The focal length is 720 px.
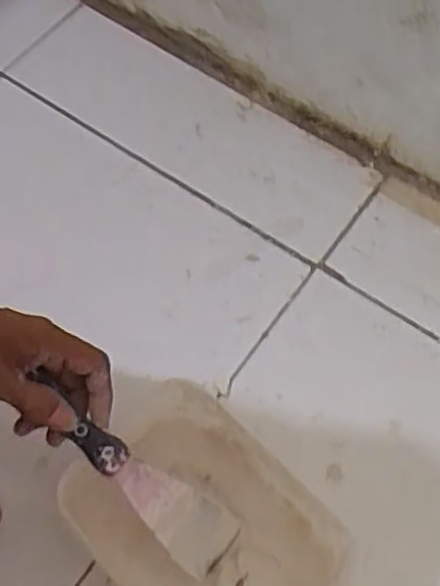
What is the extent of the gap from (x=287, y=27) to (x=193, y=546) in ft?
1.638

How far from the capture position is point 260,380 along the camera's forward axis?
63.1 centimetres

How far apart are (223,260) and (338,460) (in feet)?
0.711

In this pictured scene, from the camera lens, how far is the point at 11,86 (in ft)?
2.646

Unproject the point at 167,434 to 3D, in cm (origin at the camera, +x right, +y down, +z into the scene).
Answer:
(-4.3, 11.5, 58.2)

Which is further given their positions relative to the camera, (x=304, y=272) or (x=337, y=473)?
(x=304, y=272)

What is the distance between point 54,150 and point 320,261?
1.008 ft

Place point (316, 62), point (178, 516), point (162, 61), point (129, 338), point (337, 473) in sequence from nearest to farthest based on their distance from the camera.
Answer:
point (178, 516) < point (337, 473) < point (129, 338) < point (316, 62) < point (162, 61)

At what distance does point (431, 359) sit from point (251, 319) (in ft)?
0.540

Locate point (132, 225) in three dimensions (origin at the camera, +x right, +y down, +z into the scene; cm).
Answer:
(-8.6, -6.6, 71.3)

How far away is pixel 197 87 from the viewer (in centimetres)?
81.7

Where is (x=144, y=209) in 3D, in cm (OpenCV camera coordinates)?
(-7.5, -8.3, 72.5)

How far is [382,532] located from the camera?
22.15 inches

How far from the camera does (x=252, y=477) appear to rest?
1.846 ft

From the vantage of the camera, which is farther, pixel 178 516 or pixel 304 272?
pixel 304 272

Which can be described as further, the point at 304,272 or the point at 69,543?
the point at 304,272

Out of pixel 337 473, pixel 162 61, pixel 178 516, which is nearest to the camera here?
pixel 178 516

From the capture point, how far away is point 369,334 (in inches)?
25.53

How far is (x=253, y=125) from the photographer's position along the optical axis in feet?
2.561

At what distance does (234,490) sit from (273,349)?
0.137 metres

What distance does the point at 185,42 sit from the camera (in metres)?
0.824

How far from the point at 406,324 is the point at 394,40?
260 millimetres

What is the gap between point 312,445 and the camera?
0.599m
